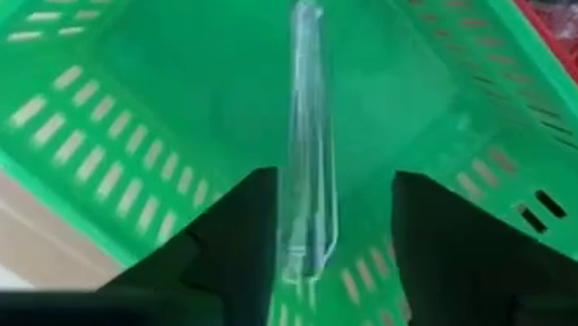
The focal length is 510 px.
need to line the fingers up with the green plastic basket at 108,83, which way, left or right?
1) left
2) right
1) left
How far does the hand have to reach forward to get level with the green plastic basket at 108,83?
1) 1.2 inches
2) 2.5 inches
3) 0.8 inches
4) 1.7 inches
2) 2.5 inches
